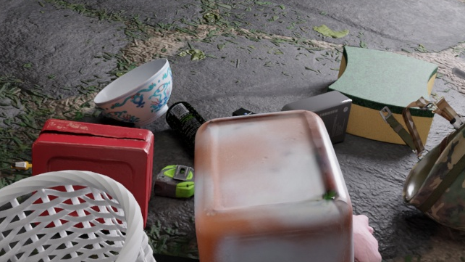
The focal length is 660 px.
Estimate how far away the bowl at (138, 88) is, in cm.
114.8
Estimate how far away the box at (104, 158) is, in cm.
91.0
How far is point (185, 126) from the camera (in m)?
1.09
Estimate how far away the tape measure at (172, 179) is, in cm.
100.9
